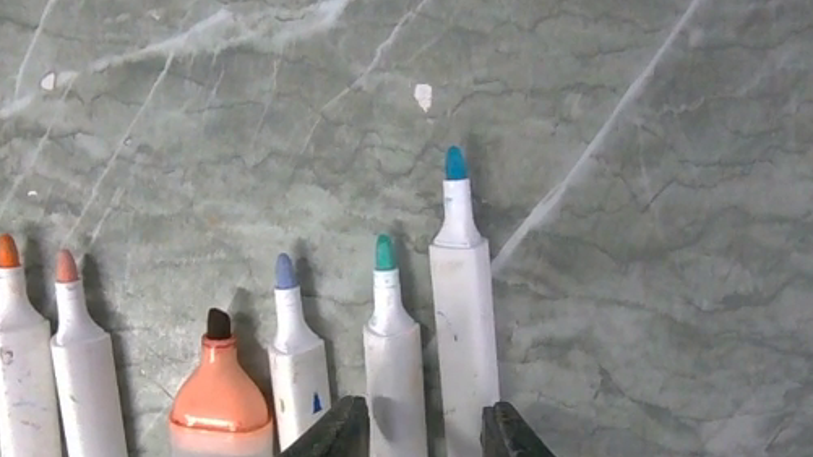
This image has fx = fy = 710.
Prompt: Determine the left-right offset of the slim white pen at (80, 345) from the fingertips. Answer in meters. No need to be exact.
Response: 0.08 m left.

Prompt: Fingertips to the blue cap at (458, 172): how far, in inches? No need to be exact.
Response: 2 in.

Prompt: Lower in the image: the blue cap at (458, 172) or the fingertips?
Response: The fingertips.

